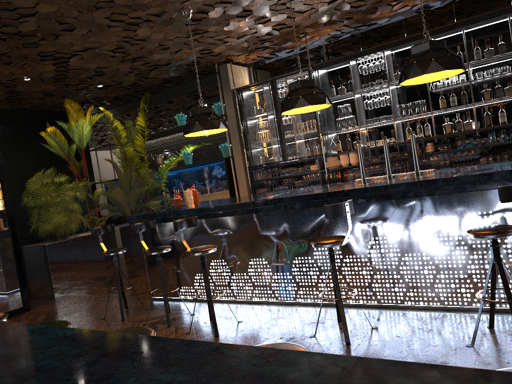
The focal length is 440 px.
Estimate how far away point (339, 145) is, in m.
7.541
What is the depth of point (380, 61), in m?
6.895
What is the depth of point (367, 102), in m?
7.090
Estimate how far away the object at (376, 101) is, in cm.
721.2
